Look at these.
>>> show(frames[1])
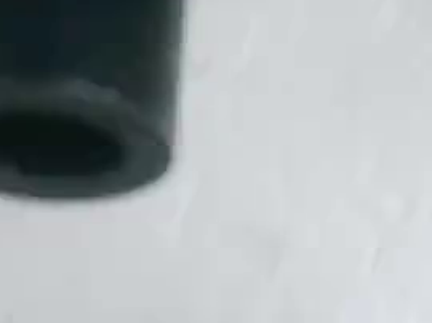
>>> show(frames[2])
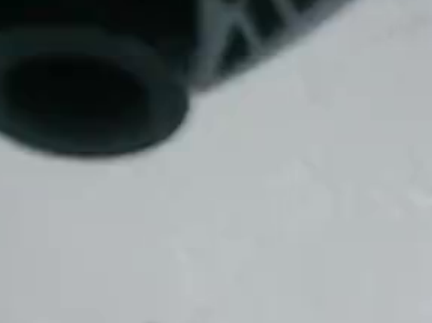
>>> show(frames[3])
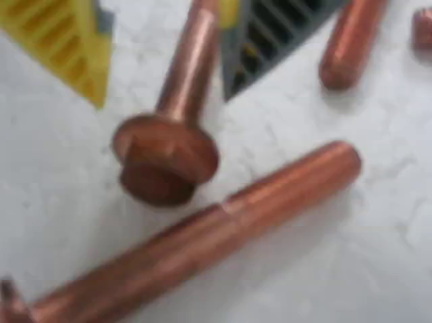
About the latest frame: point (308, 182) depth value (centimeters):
14
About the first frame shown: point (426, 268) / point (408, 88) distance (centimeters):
7
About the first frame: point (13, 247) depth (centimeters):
29
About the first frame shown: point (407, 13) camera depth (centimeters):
28
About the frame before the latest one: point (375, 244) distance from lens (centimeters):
23
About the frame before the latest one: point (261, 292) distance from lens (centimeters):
23
